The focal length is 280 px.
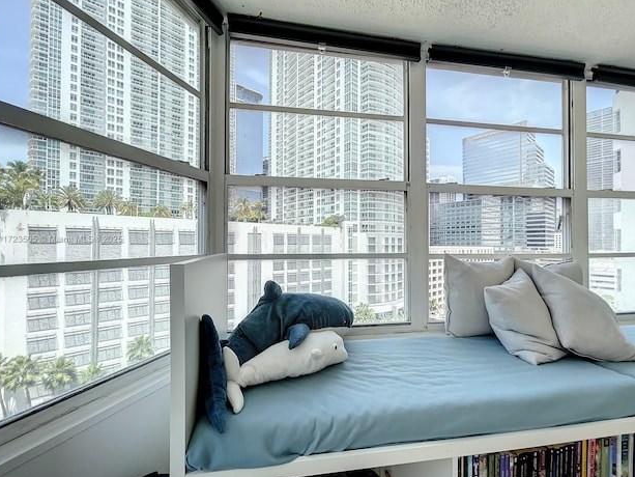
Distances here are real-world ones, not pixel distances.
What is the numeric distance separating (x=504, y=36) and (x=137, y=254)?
2.35 m

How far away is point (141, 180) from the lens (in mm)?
1166

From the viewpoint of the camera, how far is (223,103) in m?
1.61

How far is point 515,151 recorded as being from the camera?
1.94 m

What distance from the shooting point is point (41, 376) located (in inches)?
32.5

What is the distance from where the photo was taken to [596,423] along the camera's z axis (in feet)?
3.32

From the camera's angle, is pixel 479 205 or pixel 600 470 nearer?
pixel 600 470

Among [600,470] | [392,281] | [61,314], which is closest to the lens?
[61,314]

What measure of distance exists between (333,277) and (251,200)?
684 mm

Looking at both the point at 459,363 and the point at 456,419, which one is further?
the point at 459,363

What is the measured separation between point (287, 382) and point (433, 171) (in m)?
1.55

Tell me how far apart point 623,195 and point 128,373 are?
3.25m

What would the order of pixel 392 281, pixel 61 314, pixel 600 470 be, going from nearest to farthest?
pixel 61 314 < pixel 600 470 < pixel 392 281

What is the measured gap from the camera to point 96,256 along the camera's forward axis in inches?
38.3

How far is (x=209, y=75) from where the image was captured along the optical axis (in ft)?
5.13

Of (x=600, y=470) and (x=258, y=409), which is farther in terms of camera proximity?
(x=600, y=470)

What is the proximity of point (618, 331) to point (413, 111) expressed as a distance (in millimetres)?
1562

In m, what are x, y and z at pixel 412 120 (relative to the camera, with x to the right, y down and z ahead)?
(0.62, -0.76, 1.80)

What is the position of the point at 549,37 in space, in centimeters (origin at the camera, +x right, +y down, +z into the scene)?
(143, -123, 170)

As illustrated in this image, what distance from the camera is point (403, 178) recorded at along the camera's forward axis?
181 centimetres

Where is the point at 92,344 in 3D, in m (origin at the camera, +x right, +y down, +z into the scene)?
(-0.77, 0.36, 0.96)

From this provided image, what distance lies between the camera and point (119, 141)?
104cm

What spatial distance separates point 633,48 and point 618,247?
1.34 m
